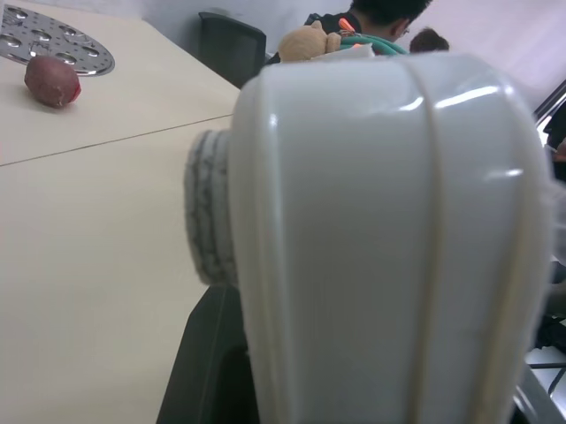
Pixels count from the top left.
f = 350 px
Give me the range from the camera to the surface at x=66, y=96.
Approx. 402 mm

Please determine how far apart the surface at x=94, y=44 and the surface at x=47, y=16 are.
Approx. 81 mm

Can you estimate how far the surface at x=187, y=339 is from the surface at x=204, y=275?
Approx. 17 mm

